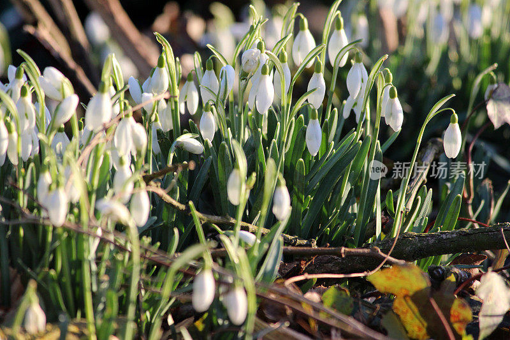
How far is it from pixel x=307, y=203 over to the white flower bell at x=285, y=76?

6.8cm

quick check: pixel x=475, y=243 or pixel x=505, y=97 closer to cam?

Closer: pixel x=475, y=243

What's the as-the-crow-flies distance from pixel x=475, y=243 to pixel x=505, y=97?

approx 11.3cm

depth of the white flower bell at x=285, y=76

41.3cm from the camera.

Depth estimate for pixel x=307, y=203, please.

Pixel x=307, y=203 sits about 41.0cm away.

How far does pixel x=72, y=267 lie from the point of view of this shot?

Roughly 34.1cm from the viewpoint.

